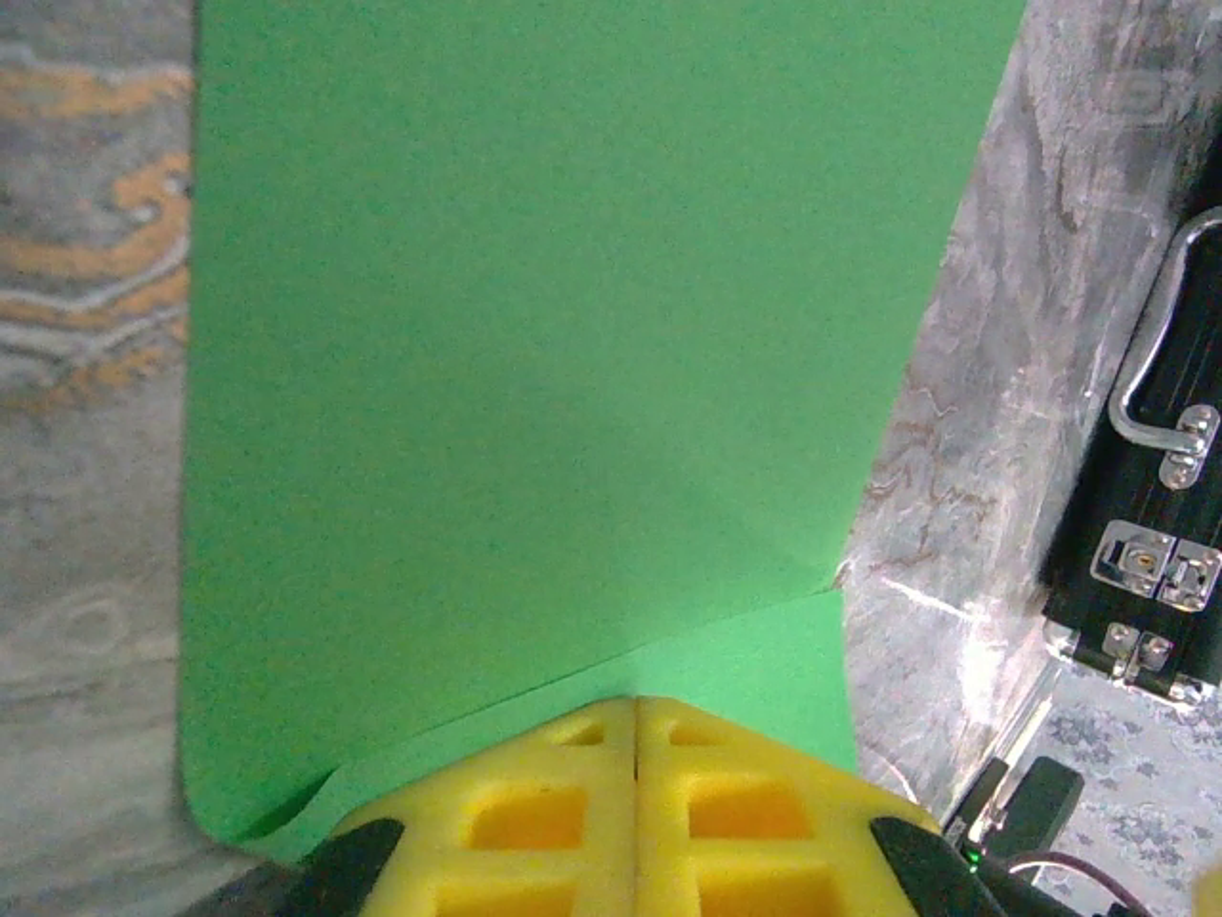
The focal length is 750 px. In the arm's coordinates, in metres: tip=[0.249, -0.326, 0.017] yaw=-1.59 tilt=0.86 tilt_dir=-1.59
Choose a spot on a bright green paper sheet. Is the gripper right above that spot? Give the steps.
Bright green paper sheet: at (562, 281)
Going straight down, the gripper lands at: (613, 729)
Offset right in the image ≈ -0.007 m
Offset up in the image ≈ 0.058 m
Image right, in the arm's axes = (cos(yaw), sin(yaw)) = (cos(-1.59), sin(-1.59)) = (-0.019, -1.000)
Image up, in the arm's axes = (-sin(yaw), cos(yaw)) = (1.000, -0.019)
Move = offset right × image right + offset up × image up = -0.007 × (-0.019, -1.000) + 0.058 × (1.000, -0.019) = (0.058, 0.006) m
Goal = tip + move = (0.249, -0.326) + (0.058, 0.006) = (0.307, -0.320) m
Distance to move = √(0.058² + 0.006²) = 0.058 m
Lined up (within 0.02 m)? 0.058 ≥ 0.02, so no
